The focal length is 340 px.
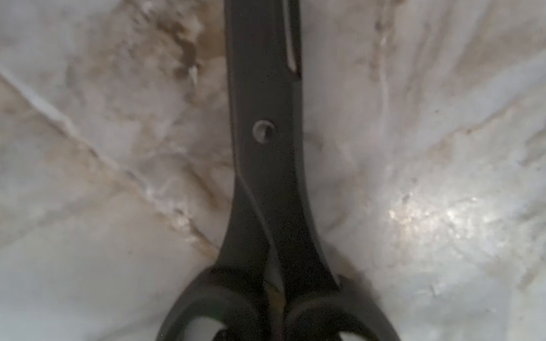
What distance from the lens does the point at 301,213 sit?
2.92 inches

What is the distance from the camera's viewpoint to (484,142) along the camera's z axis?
2.84 inches

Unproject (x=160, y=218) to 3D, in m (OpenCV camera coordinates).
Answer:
(-0.027, 0.011, 0.083)

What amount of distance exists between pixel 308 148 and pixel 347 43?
2.2 centimetres

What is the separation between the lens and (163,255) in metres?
0.09

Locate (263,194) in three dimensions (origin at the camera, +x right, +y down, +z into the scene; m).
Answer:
(-0.002, 0.005, 0.073)

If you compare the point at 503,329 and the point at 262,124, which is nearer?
the point at 262,124

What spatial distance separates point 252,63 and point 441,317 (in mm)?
77

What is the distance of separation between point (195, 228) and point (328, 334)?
40mm

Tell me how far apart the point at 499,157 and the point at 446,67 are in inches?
0.91

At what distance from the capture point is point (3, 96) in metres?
0.07

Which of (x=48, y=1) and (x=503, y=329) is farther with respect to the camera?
(x=503, y=329)

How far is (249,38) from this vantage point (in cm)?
6.2

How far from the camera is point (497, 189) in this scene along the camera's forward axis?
0.08m

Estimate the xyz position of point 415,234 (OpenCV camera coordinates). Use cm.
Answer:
(3.4, 1.4, 8.1)

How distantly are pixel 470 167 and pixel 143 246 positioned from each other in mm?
79

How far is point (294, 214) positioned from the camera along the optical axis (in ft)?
0.24

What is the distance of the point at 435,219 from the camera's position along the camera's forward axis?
0.08m

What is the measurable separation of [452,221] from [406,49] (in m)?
0.04

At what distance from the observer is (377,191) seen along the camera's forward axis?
0.08m
